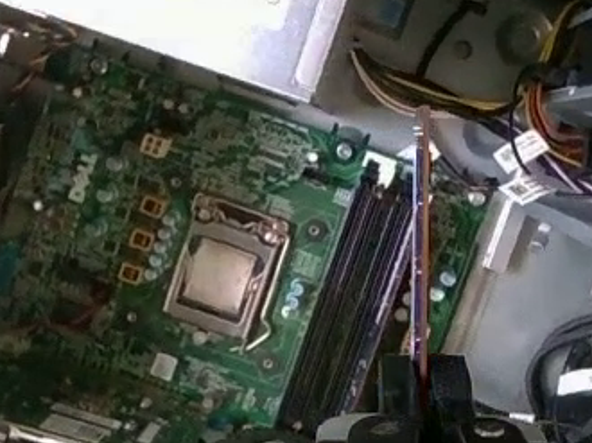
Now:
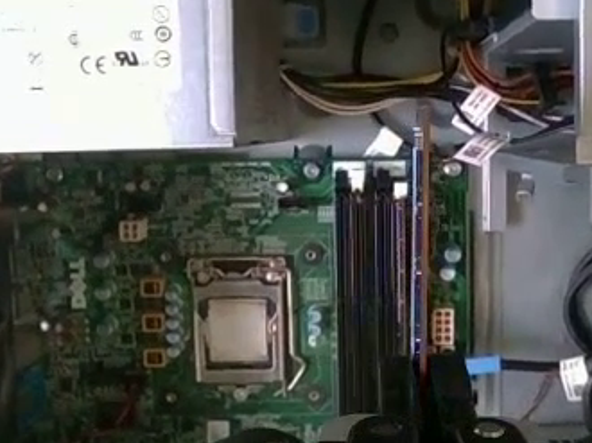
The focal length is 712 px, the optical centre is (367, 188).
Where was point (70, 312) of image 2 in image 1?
[65, 202]
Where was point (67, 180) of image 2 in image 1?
[109, 75]
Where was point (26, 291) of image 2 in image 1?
[29, 166]
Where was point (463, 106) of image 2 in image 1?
[514, 144]
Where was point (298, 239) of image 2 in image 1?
[308, 211]
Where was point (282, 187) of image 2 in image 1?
[311, 157]
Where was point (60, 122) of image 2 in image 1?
[153, 20]
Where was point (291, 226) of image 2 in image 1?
[305, 197]
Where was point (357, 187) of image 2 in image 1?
[383, 183]
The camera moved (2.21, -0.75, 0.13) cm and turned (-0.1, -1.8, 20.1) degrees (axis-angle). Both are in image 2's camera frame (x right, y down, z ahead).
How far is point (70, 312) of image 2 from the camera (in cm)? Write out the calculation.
In image 1: (65, 202)
Lens distortion: small
With the camera's turn undone = (65, 202) rotated by (0.1, 1.8, -20.1) degrees = (113, 298)
Parallax in x = 113 - 70 = 43 px
Pixels from centre = 113 - 367 = -254 px
Depth = (focal length * move right - pixels from centre * move ahead) / parallax = (712 * 2.21 - (-254) * 0.13) / 43 = (1573.52 - (-33.02)) / 43 = 1606.54 / 43 = 37.4 cm
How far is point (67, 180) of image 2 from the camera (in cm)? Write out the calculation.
In image 1: (109, 75)
Lens distortion: small
With the camera's turn undone = (109, 75) rotated by (0.1, 1.8, -20.1) degrees = (111, 166)
Parallax in x = 111 - 67 = 44 px
Pixels from centre = 111 - 367 = -256 px
Depth = (focal length * move right - pixels from centre * move ahead) / parallax = (712 * 2.21 - (-256) * 0.13) / 44 = (1573.52 - (-33.28)) / 44 = 1606.8 / 44 = 36.5 cm
